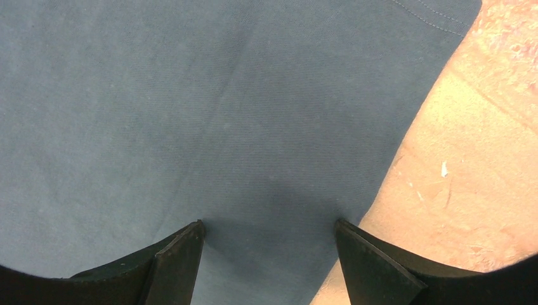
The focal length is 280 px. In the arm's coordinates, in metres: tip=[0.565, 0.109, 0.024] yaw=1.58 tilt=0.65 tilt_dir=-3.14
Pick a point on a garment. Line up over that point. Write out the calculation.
Garment: pixel (219, 111)
Going straight down, the gripper lands at: (269, 224)
Offset right in the image ≈ -0.025 m
Offset up in the image ≈ 0.059 m
Image right, in the arm's axes = (cos(yaw), sin(yaw)) = (cos(1.58), sin(1.58)) = (-0.009, 1.000)
Image up, in the arm's axes = (-sin(yaw), cos(yaw)) = (-1.000, -0.009)
Move = offset right · image right + offset up · image up = -0.025 · (-0.009, 1.000) + 0.059 · (-1.000, -0.009) = (-0.059, -0.026) m
Goal = tip + move = (0.565, 0.109) + (-0.059, -0.026) = (0.506, 0.083) m
Length of the move = √((-0.059)² + (-0.026)²) = 0.064 m
Lined up before moving (within 0.02 m)? 0.064 ≥ 0.02, so no
